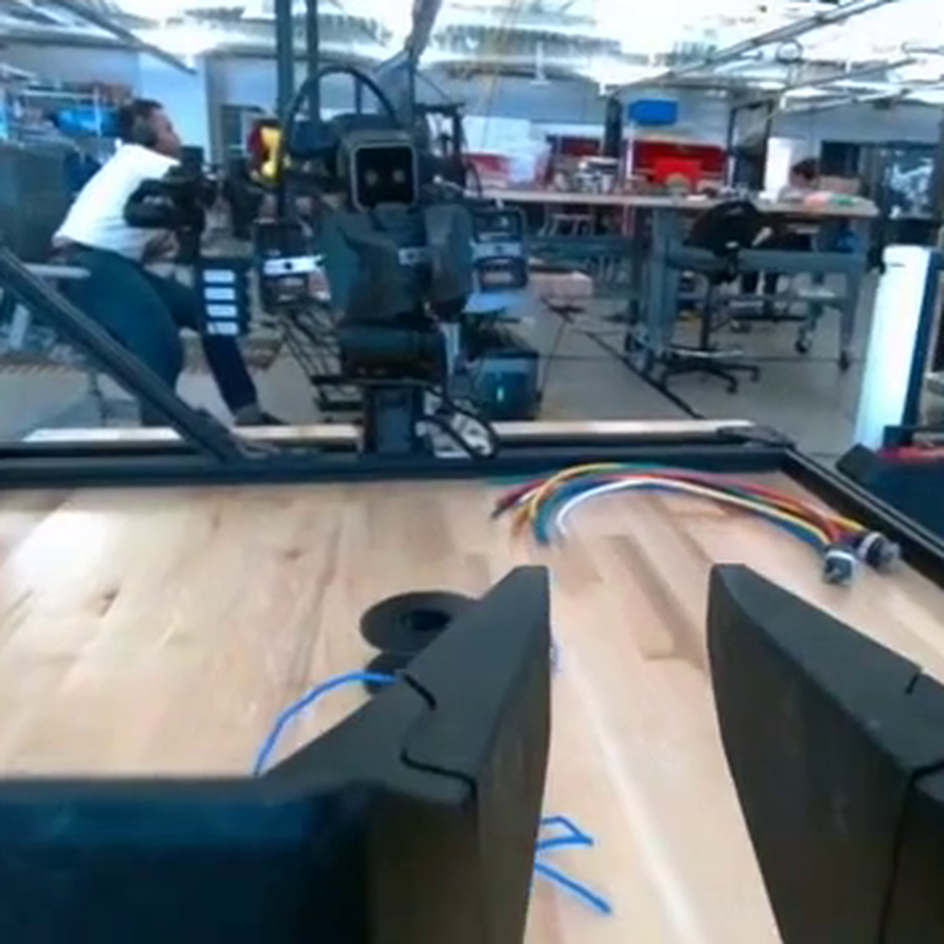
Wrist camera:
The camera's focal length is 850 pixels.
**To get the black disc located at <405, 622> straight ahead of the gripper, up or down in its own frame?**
down

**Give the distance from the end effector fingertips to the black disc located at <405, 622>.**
34.5 cm

